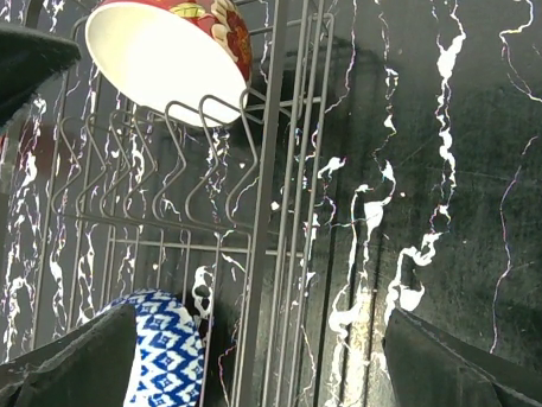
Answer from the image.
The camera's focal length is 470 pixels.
Input: Should the red-flowered cream bowl at <167, 38> be slid right or left to be centred horizontally, assuming the camera doesn't move?
Output: right
Input: If the gripper stays perfectly still, does the blue-and-white patterned bowl at <167, 367> have to move to the right to line up with it? True or false?
Output: true
Input: Determine whether a 140 mm forward translation of the gripper leaves the fingertips short of the point level with the blue-and-white patterned bowl at <167, 367>. True or false?
Output: false
Input: Please indicate whether the robot's gripper is to the left or right of the rack at <199, 215> in the image.
Output: right
Input: If someone slid the rack at <199, 215> over to the red-flowered cream bowl at <167, 38>, would it travel up or down in the frame?
Output: up
